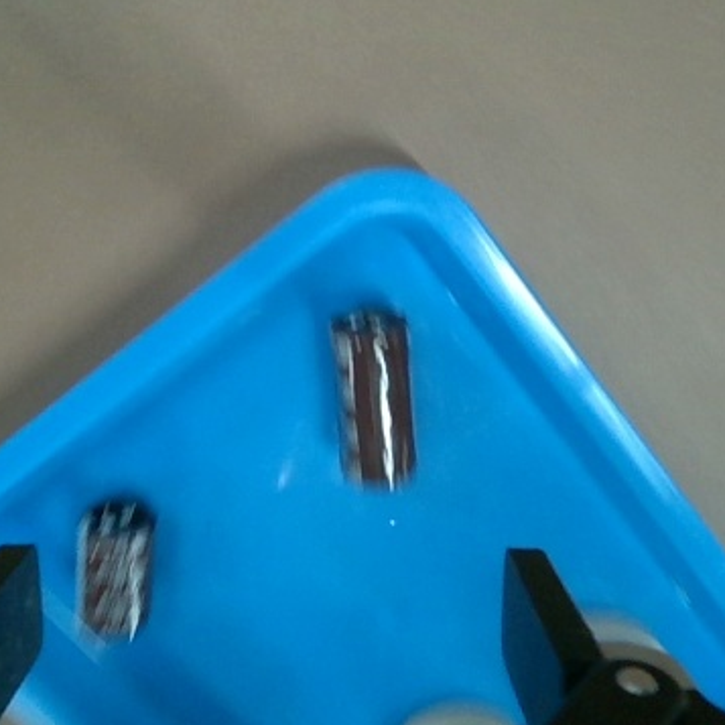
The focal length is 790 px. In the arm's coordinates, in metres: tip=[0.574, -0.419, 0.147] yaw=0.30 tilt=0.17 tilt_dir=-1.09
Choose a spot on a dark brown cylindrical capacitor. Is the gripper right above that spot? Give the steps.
Dark brown cylindrical capacitor: pixel (370, 340)
Where the gripper would land: (282, 356)
Error right in the image ≈ 0.032 m
Error up in the image ≈ 0.014 m
Image right, in the arm's axes = (cos(yaw), sin(yaw)) = (cos(0.30), sin(0.30)) = (0.955, 0.296)
Image up, in the arm's axes = (-sin(yaw), cos(yaw)) = (-0.296, 0.955)
Move = error right × image right + error up × image up = 0.032 × (0.955, 0.296) + 0.014 × (-0.296, 0.955) = (0.026, 0.023) m
Goal = tip + move = (0.574, -0.419) + (0.026, 0.023) = (0.600, -0.396) m
Length of the move = √(0.026² + 0.023²) = 0.035 m
Lined up (within 0.02 m)? 0.035 ≥ 0.02, so no
